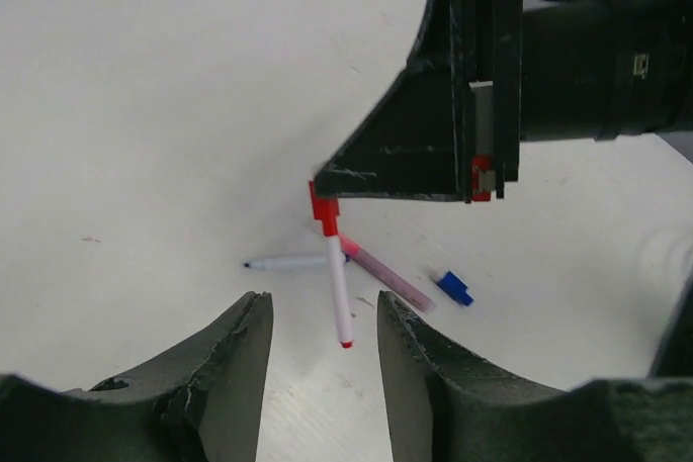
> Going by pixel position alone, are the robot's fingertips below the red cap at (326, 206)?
Yes.
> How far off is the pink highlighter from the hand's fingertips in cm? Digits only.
22.5
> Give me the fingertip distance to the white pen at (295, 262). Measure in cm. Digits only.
21.0
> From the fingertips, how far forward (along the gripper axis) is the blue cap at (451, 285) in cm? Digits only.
13.4
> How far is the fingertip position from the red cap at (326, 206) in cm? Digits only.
10.7
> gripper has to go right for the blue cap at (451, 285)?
Yes.
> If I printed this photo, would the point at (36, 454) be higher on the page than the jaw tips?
No.
